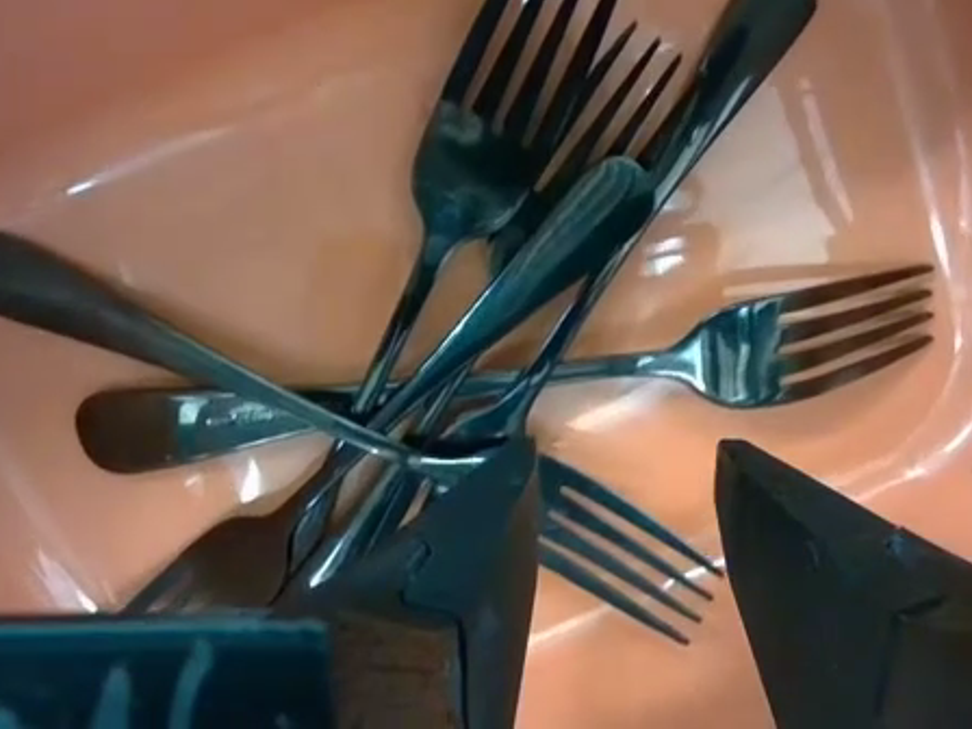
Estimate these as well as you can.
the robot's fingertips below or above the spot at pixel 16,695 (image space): above
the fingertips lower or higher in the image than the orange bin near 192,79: lower
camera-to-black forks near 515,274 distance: 0.156 metres
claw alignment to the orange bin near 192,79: left: 0.085 metres / up: 0.058 metres
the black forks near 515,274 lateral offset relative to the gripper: left: 0.022 metres
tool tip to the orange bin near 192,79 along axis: 0.053 metres
